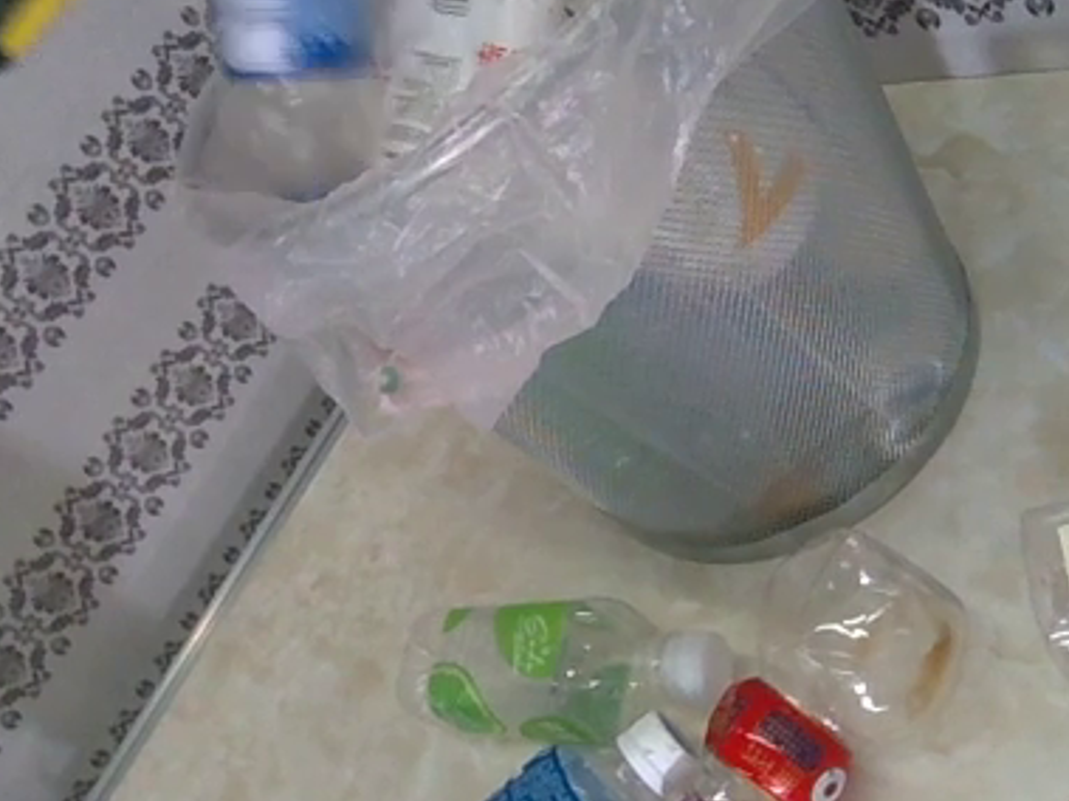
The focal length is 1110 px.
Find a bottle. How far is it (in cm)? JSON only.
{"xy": [565, 669], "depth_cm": 48.7}
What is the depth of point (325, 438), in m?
0.844
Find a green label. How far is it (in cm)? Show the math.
Location: (528, 627)
Endpoints: (534, 604), (534, 678)
Size in the image = 678 - 604 = 74 px
Real size ~ 3.4 cm
Distance = focal length * real size / size in the image = 1110 * 3.4 / 74 = 51.0 cm
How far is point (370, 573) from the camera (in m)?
0.692
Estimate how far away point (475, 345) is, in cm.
35.6
